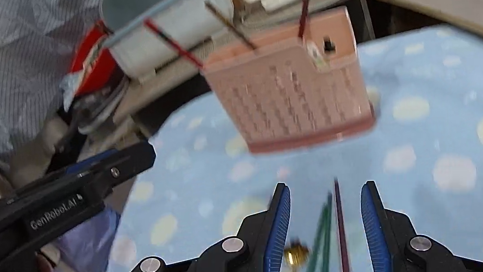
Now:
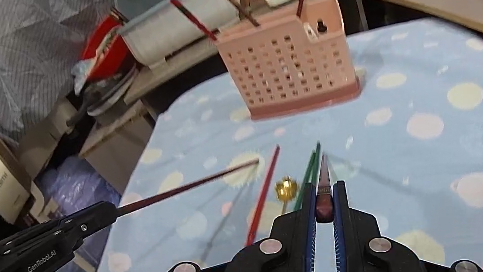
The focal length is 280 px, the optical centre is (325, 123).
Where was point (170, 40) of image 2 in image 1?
[160, 51]
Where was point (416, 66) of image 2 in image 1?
[438, 91]
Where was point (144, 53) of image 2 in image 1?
[132, 67]
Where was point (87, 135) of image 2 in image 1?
[80, 150]
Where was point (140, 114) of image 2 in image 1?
[132, 131]
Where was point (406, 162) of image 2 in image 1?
[435, 223]
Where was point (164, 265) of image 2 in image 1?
out of view
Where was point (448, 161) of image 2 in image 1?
out of view
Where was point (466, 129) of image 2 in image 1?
out of view
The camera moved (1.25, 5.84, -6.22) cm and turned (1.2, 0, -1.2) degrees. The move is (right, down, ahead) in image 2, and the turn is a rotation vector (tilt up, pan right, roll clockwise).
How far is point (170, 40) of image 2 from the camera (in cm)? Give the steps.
In image 1: (160, 51)
Lens distortion: too large to triangulate
Estimated depth ≈ 73.9 cm
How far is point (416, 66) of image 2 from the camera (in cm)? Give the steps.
In image 1: (438, 91)
Lens distortion: too large to triangulate
Estimated depth ≈ 43.6 cm
